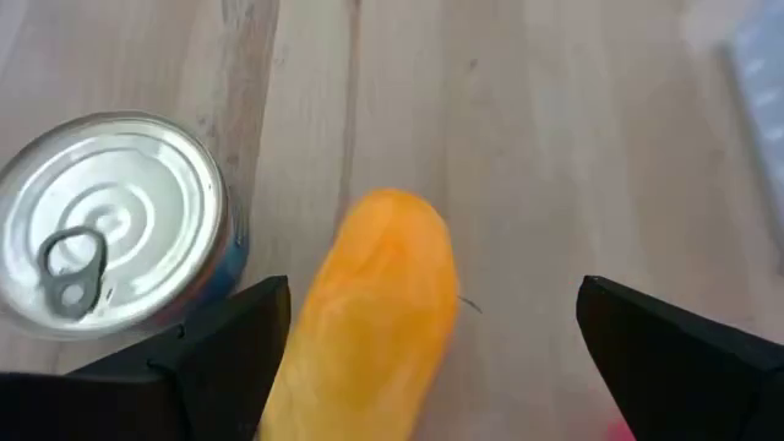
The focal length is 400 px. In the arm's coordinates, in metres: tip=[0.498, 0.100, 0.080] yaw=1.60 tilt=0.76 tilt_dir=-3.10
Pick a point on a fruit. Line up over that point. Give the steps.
Fruit: pixel (373, 305)
Spot straight below the gripper: (424, 312)
Gap right in the image ≈ -0.018 m
Gap up in the image ≈ 0.002 m
Image right, in the arm's axes = (cos(yaw), sin(yaw)) = (cos(1.60), sin(1.60)) = (-0.029, 1.000)
Image up, in the arm's axes = (-sin(yaw), cos(yaw)) = (-1.000, -0.029)
Move = gap right × image right + gap up × image up = -0.018 × (-0.029, 1.000) + 0.002 × (-1.000, -0.029) = (-0.001, -0.018) m
Goal = tip + move = (0.498, 0.100) + (-0.001, -0.018) = (0.497, 0.082) m
Length of the move = √((-0.001)² + (-0.018)²) = 0.018 m
Lined up to begin with (within 0.02 m)? 0.018 < 0.02, so yes
